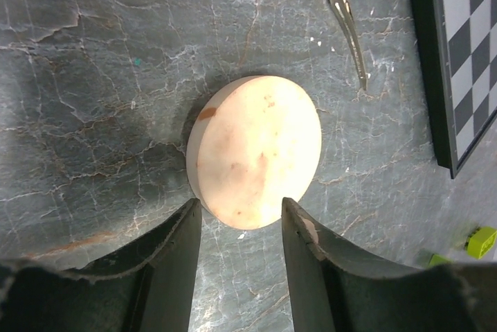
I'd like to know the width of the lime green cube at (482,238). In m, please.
0.038 m.
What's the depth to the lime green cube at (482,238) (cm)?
49.0 cm.
